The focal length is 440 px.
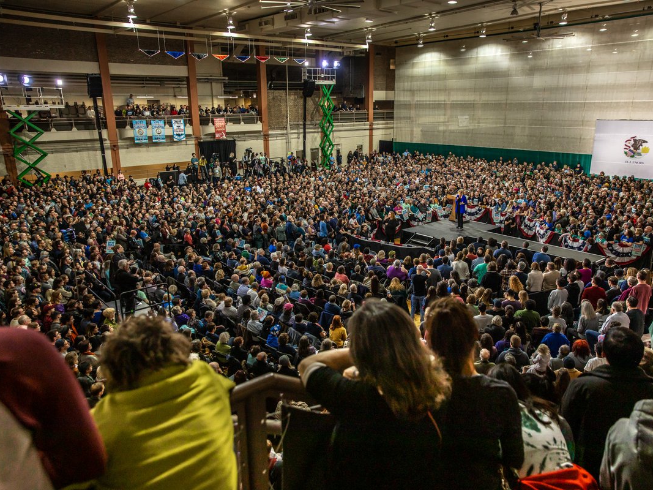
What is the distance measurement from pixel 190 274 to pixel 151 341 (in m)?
8.23

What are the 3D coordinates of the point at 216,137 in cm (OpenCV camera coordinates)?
(-614, -599, 2468)

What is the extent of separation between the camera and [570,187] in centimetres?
1718

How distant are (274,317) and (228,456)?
19.5 feet

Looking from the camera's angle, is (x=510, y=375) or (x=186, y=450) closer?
(x=186, y=450)

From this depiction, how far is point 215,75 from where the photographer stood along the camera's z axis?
2583 cm

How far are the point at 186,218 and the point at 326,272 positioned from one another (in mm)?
5872

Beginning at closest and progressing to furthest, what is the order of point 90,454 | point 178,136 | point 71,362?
point 90,454
point 71,362
point 178,136

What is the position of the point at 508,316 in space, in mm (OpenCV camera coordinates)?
(2695, 1066, 6507)

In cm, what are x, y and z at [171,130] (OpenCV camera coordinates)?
(-805, -594, 2305)

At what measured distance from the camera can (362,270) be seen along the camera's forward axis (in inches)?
393

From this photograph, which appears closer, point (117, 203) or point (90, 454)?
point (90, 454)

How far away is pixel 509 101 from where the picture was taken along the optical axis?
2544 cm

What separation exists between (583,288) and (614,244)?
4181mm

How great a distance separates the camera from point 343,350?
1.63 meters

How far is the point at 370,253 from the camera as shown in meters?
12.3

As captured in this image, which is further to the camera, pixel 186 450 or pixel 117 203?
pixel 117 203

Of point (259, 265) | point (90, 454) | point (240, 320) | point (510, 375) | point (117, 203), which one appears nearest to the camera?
point (90, 454)

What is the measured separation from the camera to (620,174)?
67.6ft

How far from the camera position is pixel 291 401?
1.95 metres

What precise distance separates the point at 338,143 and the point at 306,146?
2.65 m

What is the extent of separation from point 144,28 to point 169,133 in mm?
5357

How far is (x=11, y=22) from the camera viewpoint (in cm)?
1786
